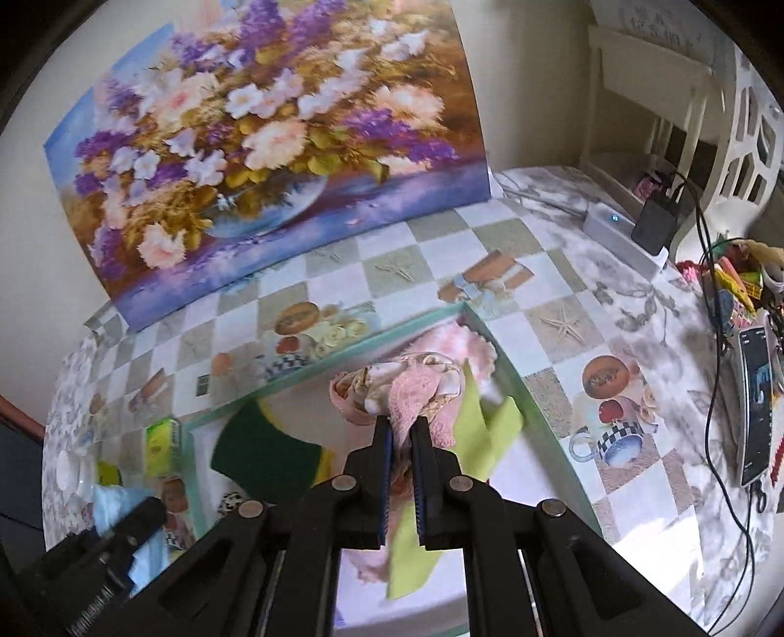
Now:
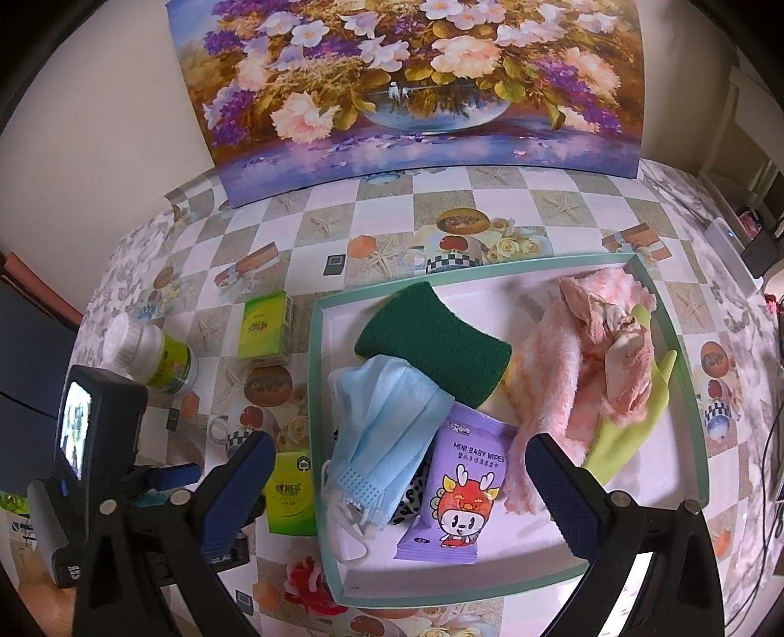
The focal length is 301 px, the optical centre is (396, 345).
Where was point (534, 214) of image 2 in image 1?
[363, 289]
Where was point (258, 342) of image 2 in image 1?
[158, 463]
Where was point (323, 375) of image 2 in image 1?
[201, 486]
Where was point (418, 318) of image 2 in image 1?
[247, 434]
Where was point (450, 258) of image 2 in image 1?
[284, 362]
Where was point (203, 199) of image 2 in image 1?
[114, 324]
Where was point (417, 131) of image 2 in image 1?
[252, 234]
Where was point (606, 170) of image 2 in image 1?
[454, 203]
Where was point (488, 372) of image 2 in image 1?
[302, 475]
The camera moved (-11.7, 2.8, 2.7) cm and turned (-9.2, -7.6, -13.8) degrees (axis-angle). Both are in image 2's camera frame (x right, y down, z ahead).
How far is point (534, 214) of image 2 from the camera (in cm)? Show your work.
In image 1: (363, 289)
Lens distortion: too large to triangulate
Estimated depth ≈ 26.8 cm
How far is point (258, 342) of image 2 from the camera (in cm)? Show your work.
In image 1: (158, 463)
Lens distortion: too large to triangulate
Estimated depth ≈ 23.9 cm
